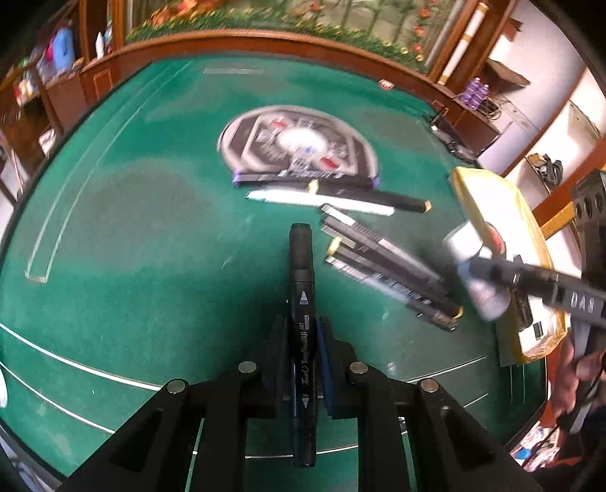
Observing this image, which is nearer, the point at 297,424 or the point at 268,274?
the point at 297,424

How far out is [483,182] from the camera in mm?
283

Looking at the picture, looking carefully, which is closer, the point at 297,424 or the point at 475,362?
the point at 297,424

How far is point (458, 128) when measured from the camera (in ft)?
3.371

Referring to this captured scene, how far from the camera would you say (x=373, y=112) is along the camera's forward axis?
0.353 meters

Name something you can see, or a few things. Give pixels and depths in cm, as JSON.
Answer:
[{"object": "green table", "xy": [152, 227], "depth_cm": 17.0}, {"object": "black art marker", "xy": [302, 288], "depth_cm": 12.3}]

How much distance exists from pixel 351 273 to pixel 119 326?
19.0cm

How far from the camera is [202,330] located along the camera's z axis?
0.480 feet

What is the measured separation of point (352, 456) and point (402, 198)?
0.822ft

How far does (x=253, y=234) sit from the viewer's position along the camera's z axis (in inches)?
7.38

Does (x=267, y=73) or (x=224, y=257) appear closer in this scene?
(x=224, y=257)

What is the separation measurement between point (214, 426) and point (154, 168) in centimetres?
24.5

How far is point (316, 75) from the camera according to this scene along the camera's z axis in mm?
397

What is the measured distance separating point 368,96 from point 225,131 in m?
0.348

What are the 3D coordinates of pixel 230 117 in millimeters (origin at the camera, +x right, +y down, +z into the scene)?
(-92, -192, 258)

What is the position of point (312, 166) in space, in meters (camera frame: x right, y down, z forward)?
(0.014, -0.102, 0.237)

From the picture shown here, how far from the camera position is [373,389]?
0.066 metres

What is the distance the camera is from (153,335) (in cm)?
13.6
